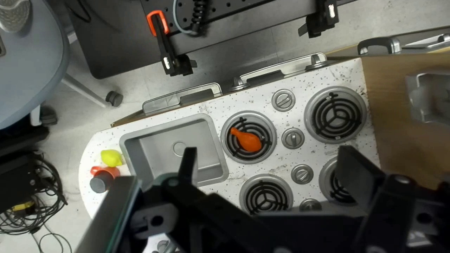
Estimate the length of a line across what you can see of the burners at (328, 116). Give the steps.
True span: about 13.7 cm
Endpoints: (305, 125), (364, 103)
Span in pixels = sqrt((364 - 305)^2 + (125 - 103)^2) = 63 px
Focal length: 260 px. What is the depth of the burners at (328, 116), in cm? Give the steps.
Depth = focal length * true span / span in pixels = 260 * 13.7 / 63 = 56.5 cm
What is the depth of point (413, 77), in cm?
35.0
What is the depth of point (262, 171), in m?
0.642
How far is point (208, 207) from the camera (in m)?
0.090
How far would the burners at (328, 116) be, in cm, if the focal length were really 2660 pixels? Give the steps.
Depth = focal length * true span / span in pixels = 2660 * 13.7 / 63 = 578.4 cm
